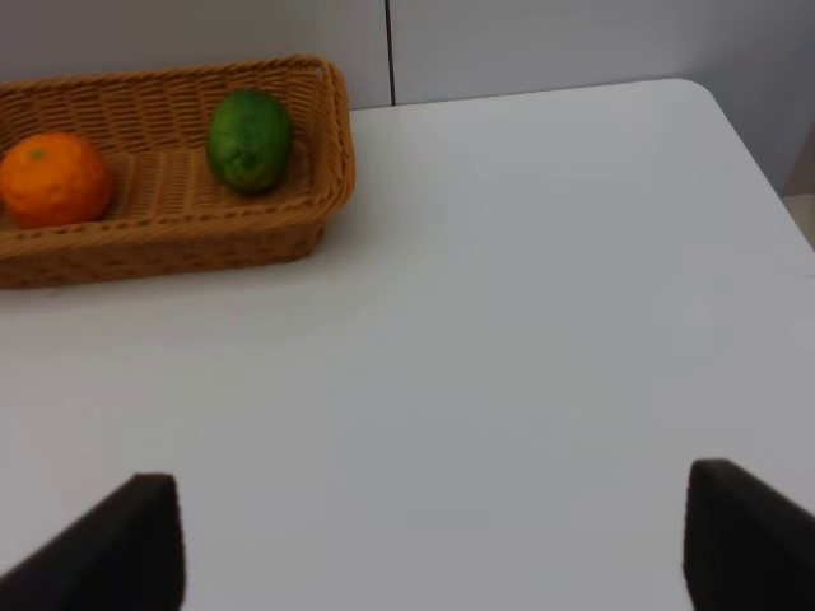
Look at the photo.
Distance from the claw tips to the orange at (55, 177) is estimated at 437 millimeters.
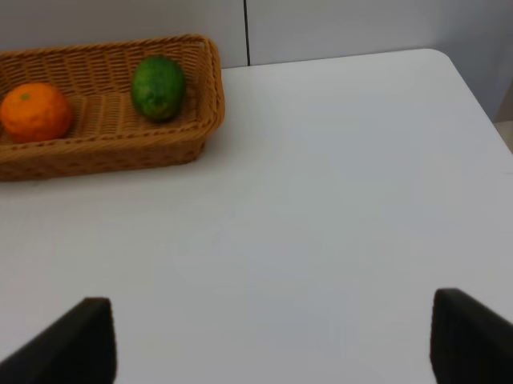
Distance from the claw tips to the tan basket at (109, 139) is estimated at 364 millimeters.
